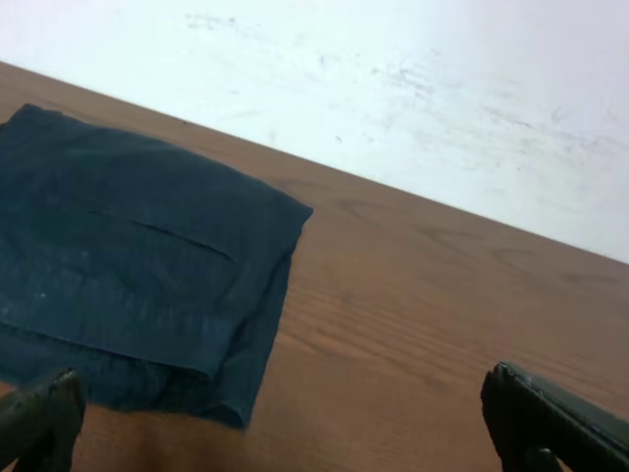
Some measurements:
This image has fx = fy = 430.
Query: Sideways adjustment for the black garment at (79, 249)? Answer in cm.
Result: Left: 13.0 centimeters.
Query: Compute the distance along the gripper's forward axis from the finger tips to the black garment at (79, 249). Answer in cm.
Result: 16.8 centimeters.
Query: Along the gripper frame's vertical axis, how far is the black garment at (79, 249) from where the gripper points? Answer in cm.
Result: Down: 5.4 centimeters.
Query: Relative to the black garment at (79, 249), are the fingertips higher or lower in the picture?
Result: Lower.
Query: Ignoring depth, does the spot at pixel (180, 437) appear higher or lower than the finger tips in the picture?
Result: Lower.
